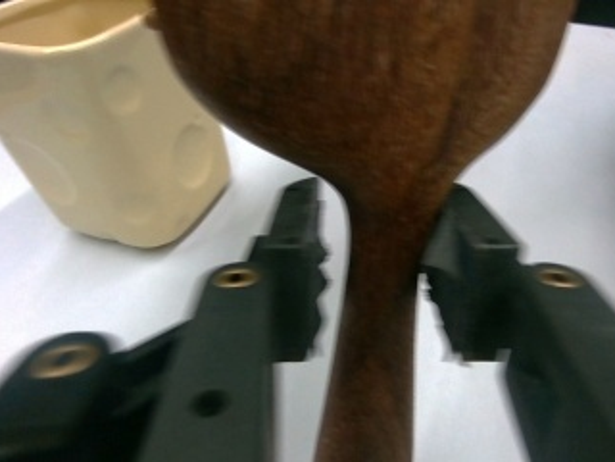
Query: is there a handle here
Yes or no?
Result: Yes.
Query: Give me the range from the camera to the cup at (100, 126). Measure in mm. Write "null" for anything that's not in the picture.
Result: 177 mm.
